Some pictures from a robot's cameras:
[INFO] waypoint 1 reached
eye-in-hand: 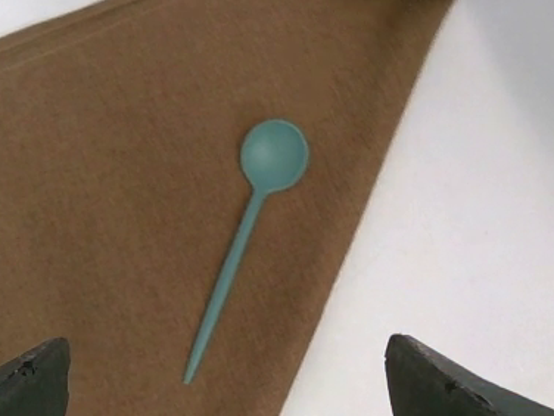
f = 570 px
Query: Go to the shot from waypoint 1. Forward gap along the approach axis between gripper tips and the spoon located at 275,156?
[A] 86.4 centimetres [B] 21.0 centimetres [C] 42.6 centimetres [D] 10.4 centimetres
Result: [B]
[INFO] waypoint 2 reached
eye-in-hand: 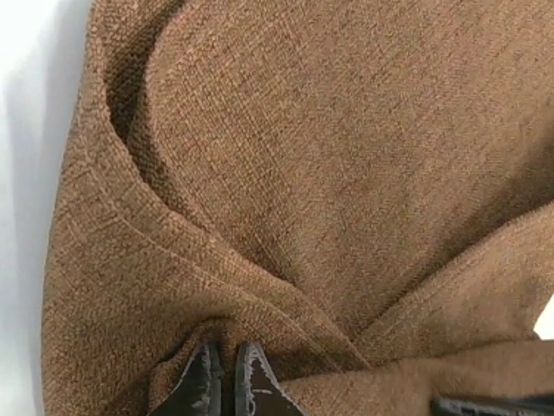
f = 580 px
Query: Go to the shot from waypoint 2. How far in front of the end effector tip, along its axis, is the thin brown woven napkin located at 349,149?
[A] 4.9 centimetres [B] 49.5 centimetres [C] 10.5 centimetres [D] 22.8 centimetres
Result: [A]
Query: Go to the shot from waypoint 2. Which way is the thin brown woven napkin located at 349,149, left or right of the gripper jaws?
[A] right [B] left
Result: [A]
